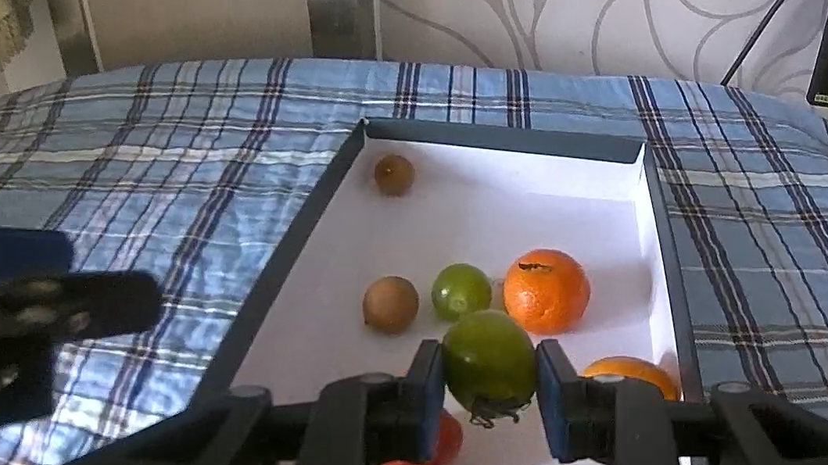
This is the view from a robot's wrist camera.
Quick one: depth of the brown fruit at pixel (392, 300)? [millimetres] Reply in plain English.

245 millimetres from the camera.

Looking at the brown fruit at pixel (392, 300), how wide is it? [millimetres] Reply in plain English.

Around 24 millimetres across.

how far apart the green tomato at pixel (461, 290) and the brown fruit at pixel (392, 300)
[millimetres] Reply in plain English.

~30 millimetres

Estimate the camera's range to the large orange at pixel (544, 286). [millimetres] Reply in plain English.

I'd estimate 242 millimetres.

